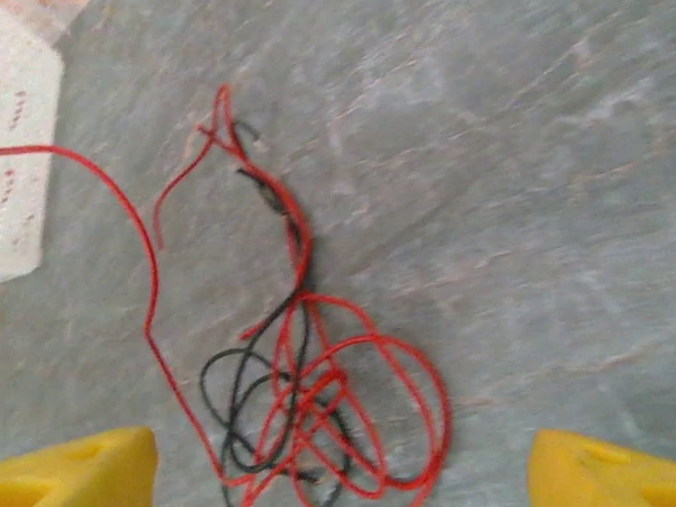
- Quick one: depth of the spot at x=565, y=52? Answer in centimetres.
= 21.5
- Which one is closer up, the spot at x=590, y=285 or the spot at x=25, y=322?
= spot at x=590, y=285
- What depth would a depth sensor at the camera report for the spot at x=579, y=217? Answer in centimetres.
= 20.0
- Is the spot at x=339, y=374 farther from the camera than the spot at x=641, y=353? Reply YES or NO.
= YES
- What's the camera's distance to the spot at x=130, y=275? Answer in centimetres.
= 43.7
- If you stretched a string from the spot at x=25, y=322 straight to the spot at x=590, y=285, how long would it be? Answer in centimetres.
= 60.8
